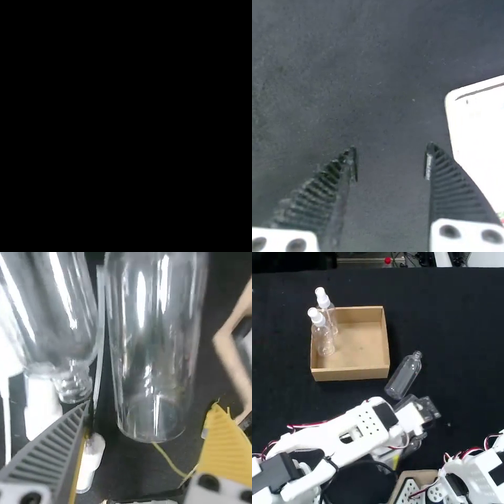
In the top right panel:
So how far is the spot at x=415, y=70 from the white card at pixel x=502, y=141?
The distance separating the spot at x=415, y=70 and the white card at pixel x=502, y=141 is roughly 9.1 centimeters.
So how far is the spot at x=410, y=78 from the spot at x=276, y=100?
The distance separating the spot at x=410, y=78 and the spot at x=276, y=100 is roughly 9.4 centimeters.
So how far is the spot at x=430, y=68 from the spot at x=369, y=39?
The distance separating the spot at x=430, y=68 and the spot at x=369, y=39 is roughly 4.6 centimeters.
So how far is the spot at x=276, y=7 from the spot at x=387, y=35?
The distance separating the spot at x=276, y=7 and the spot at x=387, y=35 is roughly 6.9 centimeters.
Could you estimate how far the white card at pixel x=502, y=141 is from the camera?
Seen from the camera, the white card at pixel x=502, y=141 lies at a depth of 19.4 centimeters.
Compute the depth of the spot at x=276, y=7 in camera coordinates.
The spot at x=276, y=7 lies at roughly 14.7 centimeters from the camera.
